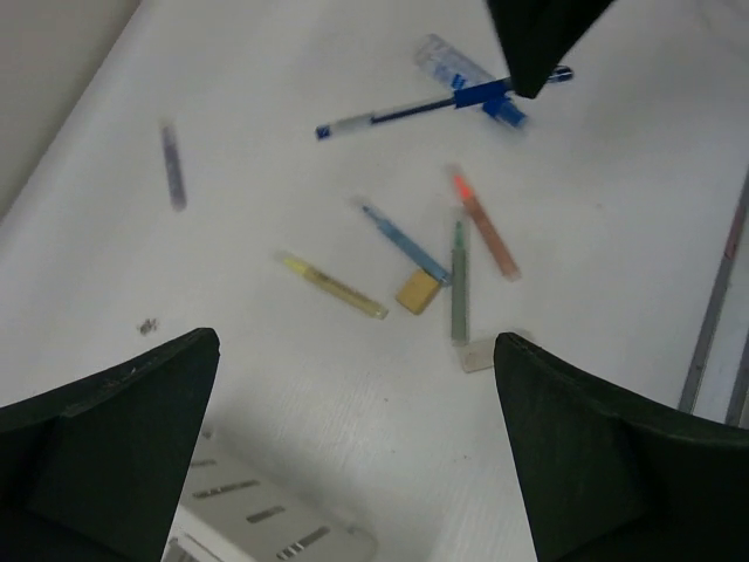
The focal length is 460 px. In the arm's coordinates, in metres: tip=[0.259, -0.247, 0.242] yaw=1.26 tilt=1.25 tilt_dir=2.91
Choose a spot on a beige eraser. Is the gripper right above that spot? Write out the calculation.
Beige eraser: pixel (417, 293)
Where the gripper would land: (433, 408)
Offset right in the image ≈ -0.008 m
Offset up in the image ≈ 0.091 m
Image right, in the arm's axes = (cos(yaw), sin(yaw)) = (cos(1.26), sin(1.26)) = (0.306, 0.952)
Image up, in the arm's axes = (-sin(yaw), cos(yaw)) = (-0.952, 0.306)
Move = offset right × image right + offset up × image up = -0.008 × (0.306, 0.952) + 0.091 × (-0.952, 0.306) = (-0.089, 0.020) m
Target = tip + move = (0.259, -0.247) + (-0.089, 0.020) = (0.170, -0.227) m
Length of the move = √((-0.089)² + 0.020²) = 0.091 m
Lined up (within 0.02 m)? 0.091 ≥ 0.02, so no
